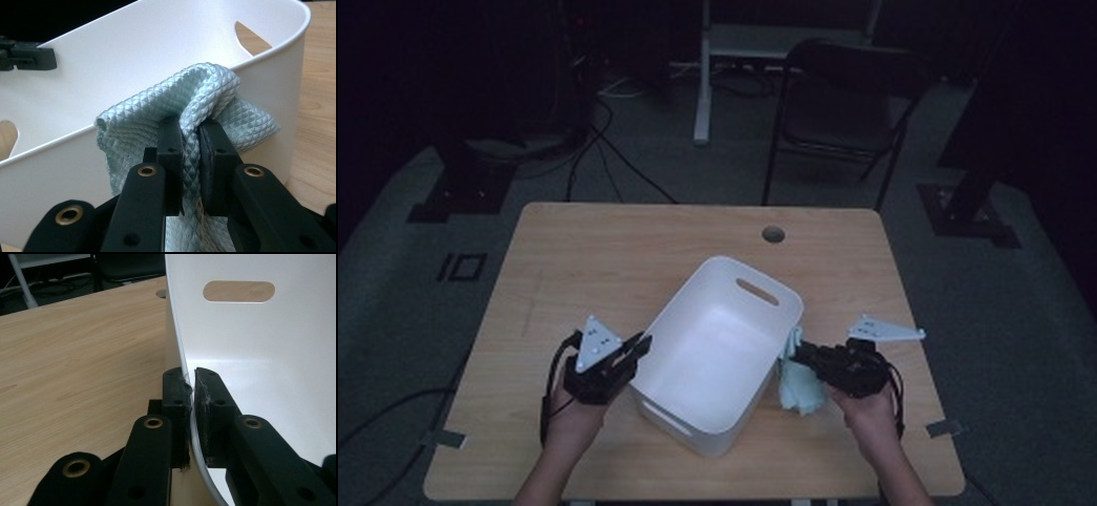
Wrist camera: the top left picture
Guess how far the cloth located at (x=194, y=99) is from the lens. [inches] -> 3.9 in or so.
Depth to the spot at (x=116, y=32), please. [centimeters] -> It's roughly 25.4 cm from the lens.
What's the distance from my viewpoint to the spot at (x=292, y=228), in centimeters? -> It's about 5.0 cm away.
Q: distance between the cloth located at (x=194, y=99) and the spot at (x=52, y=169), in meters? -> Somewhere around 0.077 m.
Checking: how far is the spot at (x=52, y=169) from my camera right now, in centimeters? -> It's roughly 11.2 cm from the lens.
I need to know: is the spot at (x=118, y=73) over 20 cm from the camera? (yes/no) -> yes
